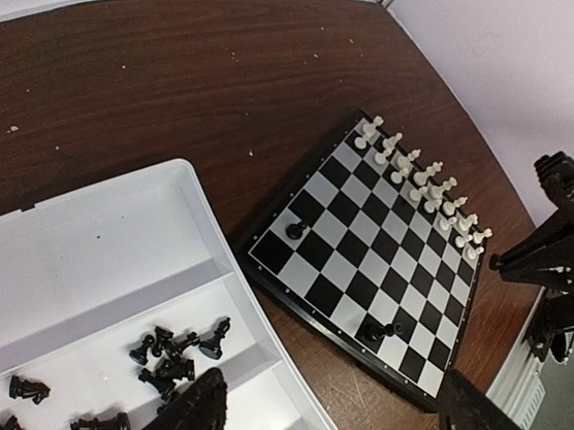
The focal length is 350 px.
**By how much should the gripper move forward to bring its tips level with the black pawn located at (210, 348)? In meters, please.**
0.114m

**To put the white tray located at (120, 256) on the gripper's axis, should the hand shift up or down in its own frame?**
down

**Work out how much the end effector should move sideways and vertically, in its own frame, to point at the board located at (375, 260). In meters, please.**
0.045m right / 0.115m down

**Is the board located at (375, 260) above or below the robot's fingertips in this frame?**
above

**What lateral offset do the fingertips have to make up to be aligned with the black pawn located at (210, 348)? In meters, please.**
0.095m left

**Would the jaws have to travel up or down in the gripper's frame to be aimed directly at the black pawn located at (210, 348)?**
down

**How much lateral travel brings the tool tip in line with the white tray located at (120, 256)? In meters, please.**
0.174m left

